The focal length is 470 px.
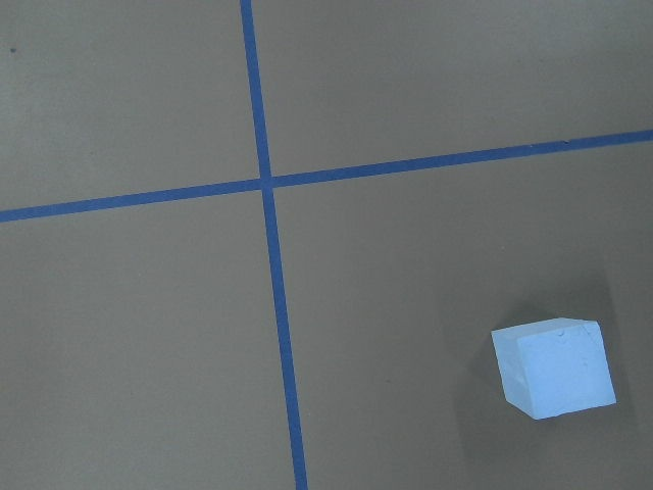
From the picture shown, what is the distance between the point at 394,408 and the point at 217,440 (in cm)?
15.1

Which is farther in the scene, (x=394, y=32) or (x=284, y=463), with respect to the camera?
(x=394, y=32)

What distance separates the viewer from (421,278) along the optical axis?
408mm

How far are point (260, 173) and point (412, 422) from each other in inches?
9.83

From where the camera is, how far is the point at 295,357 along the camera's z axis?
0.403 metres

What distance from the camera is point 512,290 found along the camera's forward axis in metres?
0.406

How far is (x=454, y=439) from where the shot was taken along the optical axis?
1.302ft

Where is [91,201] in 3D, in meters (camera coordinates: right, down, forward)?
(-0.206, -0.040, 0.415)

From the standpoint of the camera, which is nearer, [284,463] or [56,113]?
[284,463]

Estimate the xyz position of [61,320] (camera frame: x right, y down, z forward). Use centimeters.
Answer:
(-22.8, 6.3, 40.7)

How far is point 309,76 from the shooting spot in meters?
0.423

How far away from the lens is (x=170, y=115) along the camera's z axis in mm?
421

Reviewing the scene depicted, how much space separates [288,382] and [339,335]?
0.059 m

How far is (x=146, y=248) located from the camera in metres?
0.411

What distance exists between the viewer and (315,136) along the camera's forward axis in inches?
16.49

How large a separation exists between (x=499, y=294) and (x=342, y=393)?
159 mm

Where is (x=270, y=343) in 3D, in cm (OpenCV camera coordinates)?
(-4.7, 8.2, 40.4)

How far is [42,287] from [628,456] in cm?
51.9

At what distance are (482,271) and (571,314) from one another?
8.5cm

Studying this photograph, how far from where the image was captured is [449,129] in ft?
1.373
